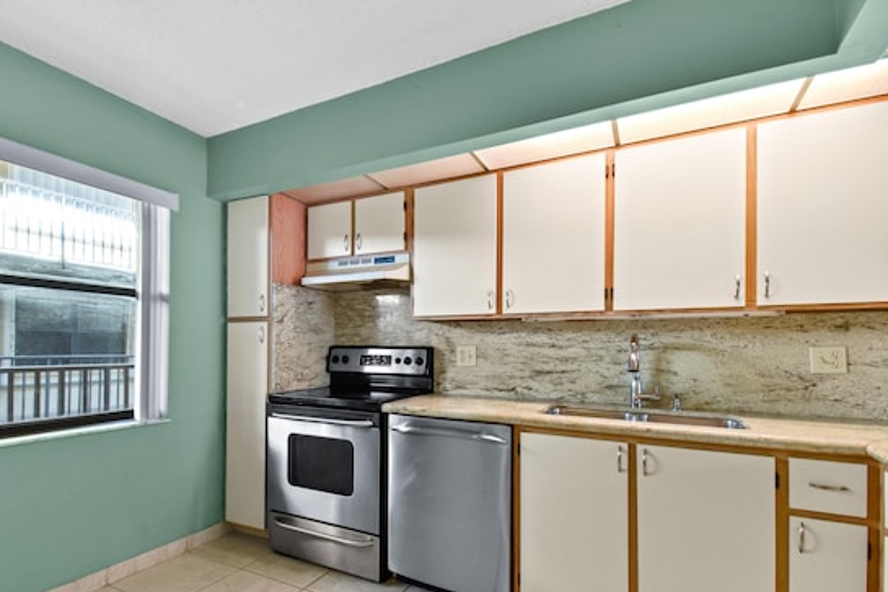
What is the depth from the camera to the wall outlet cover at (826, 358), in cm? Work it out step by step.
Edges: (808, 360), (848, 360)
True size across the view ≈ 17.3 cm
Size in the image = 848 - 808 = 40 px
Focal length ≈ 440 px
Depth = focal length * true size / size in the image = 440 * 17.3 / 40 = 190.3 cm
